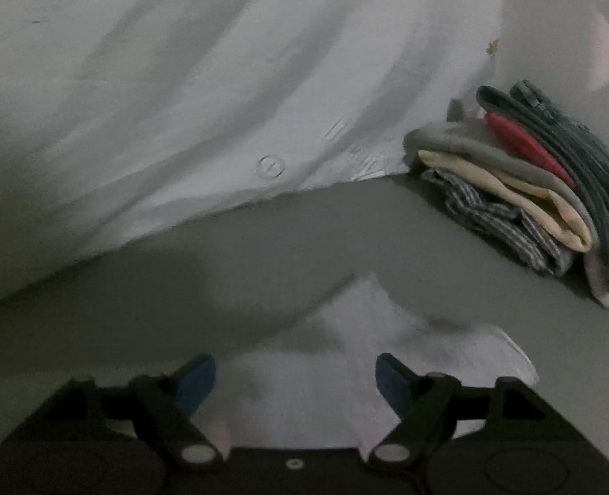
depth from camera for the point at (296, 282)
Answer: Roughly 0.295 meters from the viewpoint.
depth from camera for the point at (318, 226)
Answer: Roughly 0.366 meters from the viewpoint.
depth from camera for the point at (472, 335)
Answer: Roughly 0.249 meters from the viewpoint.
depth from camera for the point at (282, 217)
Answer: Roughly 0.376 meters from the viewpoint.
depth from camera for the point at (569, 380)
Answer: Roughly 0.200 meters from the viewpoint.
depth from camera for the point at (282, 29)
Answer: Roughly 0.287 meters from the viewpoint.
